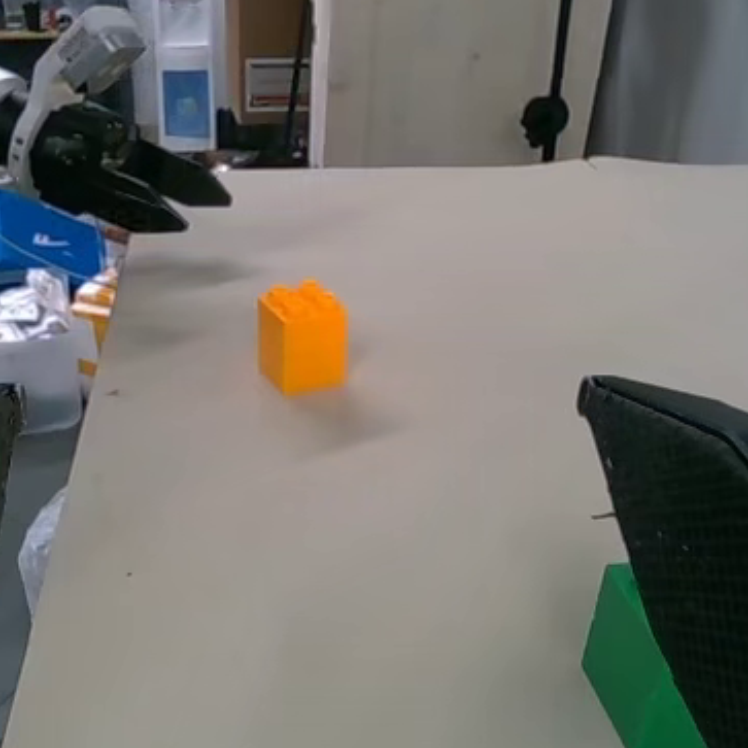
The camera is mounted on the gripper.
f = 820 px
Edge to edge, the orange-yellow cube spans 4 centimeters.
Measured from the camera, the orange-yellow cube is 35 centimeters away.
